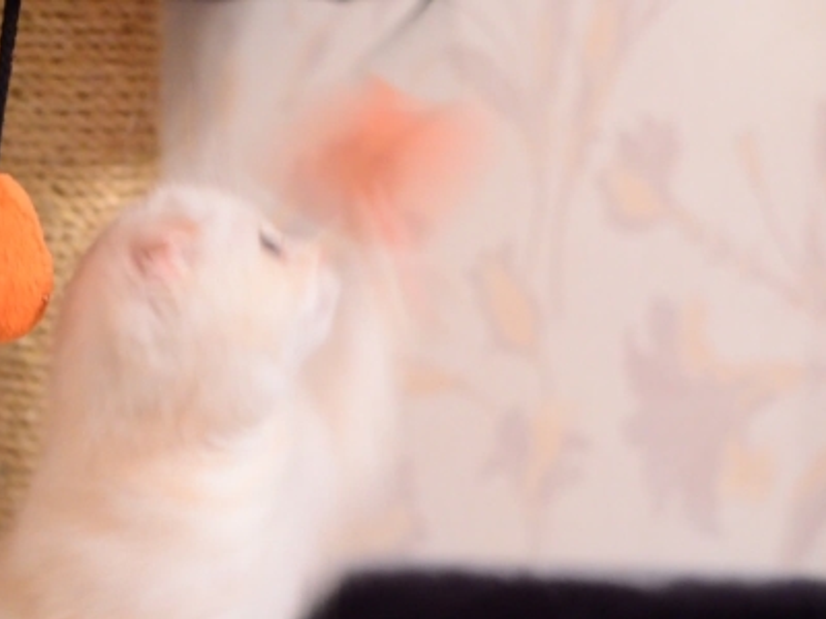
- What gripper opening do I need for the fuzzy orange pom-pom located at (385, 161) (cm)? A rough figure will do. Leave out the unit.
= 5
